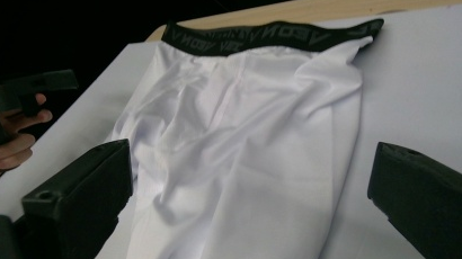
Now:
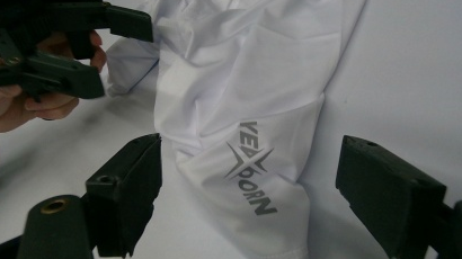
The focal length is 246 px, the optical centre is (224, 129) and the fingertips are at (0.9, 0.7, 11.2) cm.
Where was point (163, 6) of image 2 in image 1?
[142, 129]
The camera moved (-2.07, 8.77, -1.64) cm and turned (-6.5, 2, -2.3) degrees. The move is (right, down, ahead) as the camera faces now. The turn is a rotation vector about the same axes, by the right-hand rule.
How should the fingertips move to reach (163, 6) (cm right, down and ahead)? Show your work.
Match in image 1: (142, 129)
Lens distortion: small
Without the rotation = (142, 129) rotated by (6.5, -2, 2.3) degrees = (132, 97)
Disparity in y = 97 − 6 = 91 px
Pixels from centre = 97 − 129 = -32 px
Depth = (focal length × move down − pixels from centre × move ahead) / disparity = (246 × 8.77 − (-32) × (-1.64)) / 91 = (2157.42 − 52.48) / 91 = 2104.94 / 91 = 23.1 cm
Right of the camera = (x − centre x) × depth / focal length = (163 − 224) × 23.1 / 246 = -5.7 cm
Down from the camera = (y − centre y) × depth / focal length = (6 − 129) × 23.1 / 246 = -11.6 cm
Offset = (right, down, depth) − fingertips = (-5.7, -11.6, 23.1) − (0.9, 0.7, 11.2) = (-6.6, -12.3, 11.9) cm
Between the fingers? no
